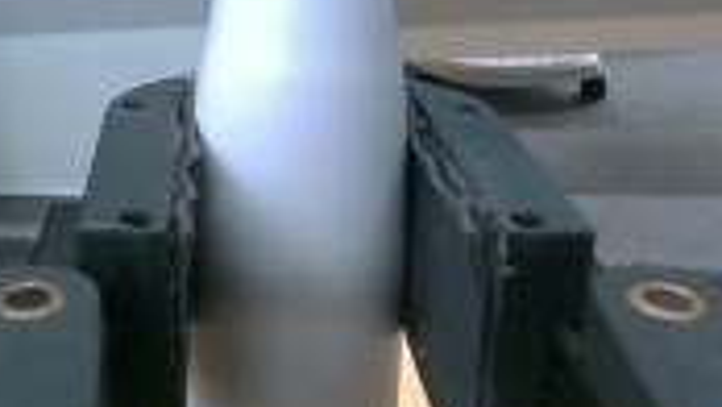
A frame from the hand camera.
**How far away from the viewer does the point at (292, 226) sit?**
Estimated at 92 millimeters.

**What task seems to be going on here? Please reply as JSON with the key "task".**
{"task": "grasping or holding a smooth white object with a gripper"}

**Point (479, 309) vs point (582, 164): is the first one nearer the camera? (Y/N)**
Y.

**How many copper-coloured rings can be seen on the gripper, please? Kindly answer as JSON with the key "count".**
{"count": 2}

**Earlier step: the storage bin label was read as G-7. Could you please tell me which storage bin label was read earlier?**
Bin label G-7

**As seen in the photo, which lies farther from the camera: point (636, 76) or point (670, 172)?**
It's point (636, 76).

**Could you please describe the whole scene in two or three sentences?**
A smooth, white, rounded object stands upright between the two dark jaws of a gripper, which have rough, layered-looking padding on their inner faces. Copper-coloured rings are visible on the dark parts at the lower left and lower right. Behind them is a grey surface with a pale, slender object that has a black tip.

